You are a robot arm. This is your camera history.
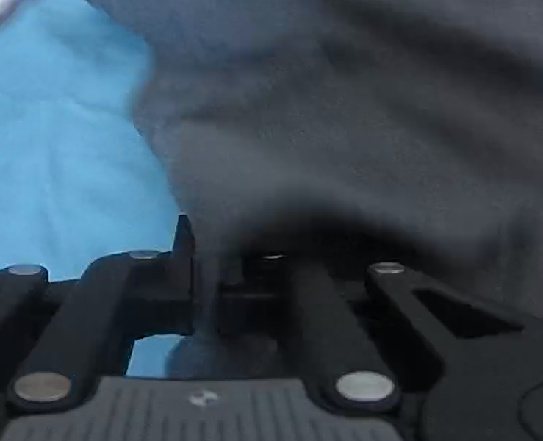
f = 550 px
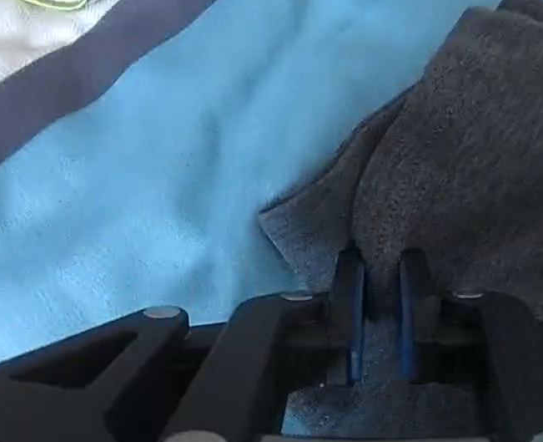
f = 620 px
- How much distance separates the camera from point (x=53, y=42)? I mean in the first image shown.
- 33.4 centimeters.
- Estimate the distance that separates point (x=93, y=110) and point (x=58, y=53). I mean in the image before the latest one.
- 7.6 centimeters.
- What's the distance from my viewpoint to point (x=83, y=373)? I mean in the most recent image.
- 8.5 centimeters.
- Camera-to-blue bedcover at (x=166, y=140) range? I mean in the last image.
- 18.5 centimeters.
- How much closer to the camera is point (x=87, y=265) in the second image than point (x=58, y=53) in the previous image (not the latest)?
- 15.7 centimeters.
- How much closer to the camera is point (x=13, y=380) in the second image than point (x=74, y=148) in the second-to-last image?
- 18.8 centimeters.
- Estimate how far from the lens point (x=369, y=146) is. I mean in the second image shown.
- 15.5 centimeters.
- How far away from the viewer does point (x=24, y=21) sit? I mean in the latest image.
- 20.8 centimeters.
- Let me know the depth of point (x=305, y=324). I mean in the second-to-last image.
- 8.0 centimeters.
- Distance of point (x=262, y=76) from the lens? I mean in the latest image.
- 19.9 centimeters.
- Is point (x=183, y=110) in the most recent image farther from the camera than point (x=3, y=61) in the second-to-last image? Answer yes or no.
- No.
